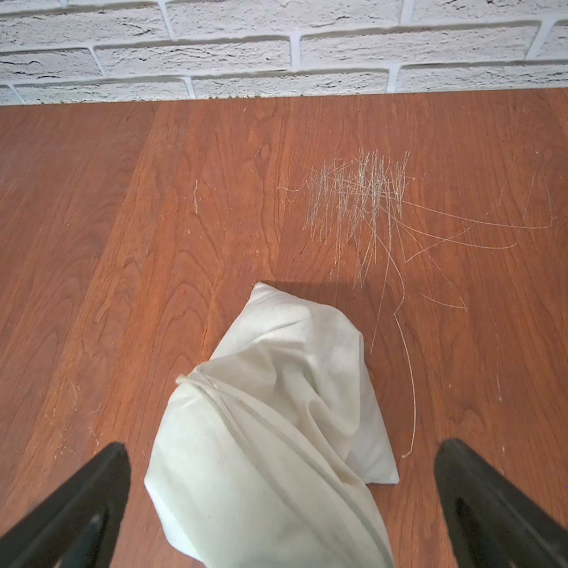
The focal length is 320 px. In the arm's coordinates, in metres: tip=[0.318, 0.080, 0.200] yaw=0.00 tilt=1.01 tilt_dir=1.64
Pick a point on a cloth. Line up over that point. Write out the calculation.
Cloth: at (271, 442)
Where the gripper would land: (305, 473)
Gap right in the picture ~ -0.019 m
Gap up in the picture ~ 0.014 m
Picture right, in the arm's axes = (cos(yaw), sin(yaw)) = (cos(0.00), sin(0.00)) = (1.000, 0.000)
Picture up, in the arm's axes = (-sin(yaw), cos(yaw)) = (0.000, 1.000)
Move = gap right * picture right + gap up * picture up = -0.019 * (1.000, 0.000) + 0.014 * (0.000, 1.000) = (-0.019, 0.014) m
Target = tip + move = (0.318, 0.080) + (-0.019, 0.014) = (0.299, 0.094) m
Length of the move = sqrt((-0.019)**2 + 0.014**2) = 0.024 m
Lined up before moving (within 0.02 m)? 0.024 >= 0.02, so no
